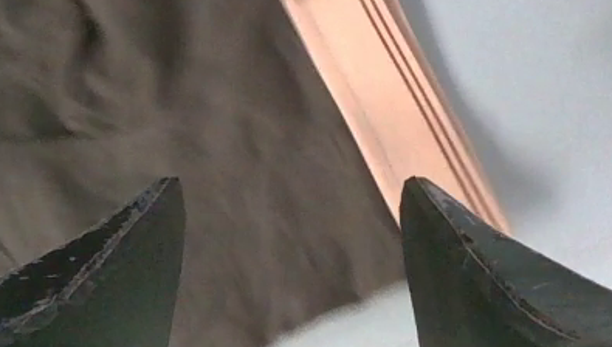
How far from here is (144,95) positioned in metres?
0.275

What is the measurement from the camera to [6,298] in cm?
8.2

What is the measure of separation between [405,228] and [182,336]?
0.559 feet

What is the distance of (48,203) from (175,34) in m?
0.094

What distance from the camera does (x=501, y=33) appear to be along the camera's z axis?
0.255 m

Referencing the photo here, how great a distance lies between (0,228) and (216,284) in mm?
105

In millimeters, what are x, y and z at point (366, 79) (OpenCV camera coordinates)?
(23, -37, 257)

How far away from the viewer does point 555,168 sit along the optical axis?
0.259m

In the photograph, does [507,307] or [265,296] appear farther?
[265,296]

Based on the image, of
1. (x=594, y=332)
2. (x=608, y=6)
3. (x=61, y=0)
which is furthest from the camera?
(x=61, y=0)

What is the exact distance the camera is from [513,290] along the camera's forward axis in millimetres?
85

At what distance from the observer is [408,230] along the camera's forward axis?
14.1 centimetres

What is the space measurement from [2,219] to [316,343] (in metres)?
0.151

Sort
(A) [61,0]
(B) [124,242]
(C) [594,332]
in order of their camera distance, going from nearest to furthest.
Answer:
(C) [594,332], (B) [124,242], (A) [61,0]

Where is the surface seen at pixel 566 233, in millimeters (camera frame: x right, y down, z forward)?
(100, 23, 262)

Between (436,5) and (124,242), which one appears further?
(436,5)

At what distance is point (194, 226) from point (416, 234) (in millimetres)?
166

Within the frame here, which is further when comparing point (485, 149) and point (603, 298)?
point (485, 149)

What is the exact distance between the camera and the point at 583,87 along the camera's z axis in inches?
9.96

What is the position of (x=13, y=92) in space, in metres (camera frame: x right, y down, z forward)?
(-0.128, -0.036, 0.285)

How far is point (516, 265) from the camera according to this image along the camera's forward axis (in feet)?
0.312

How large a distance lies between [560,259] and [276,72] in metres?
0.133

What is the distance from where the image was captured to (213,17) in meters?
0.266
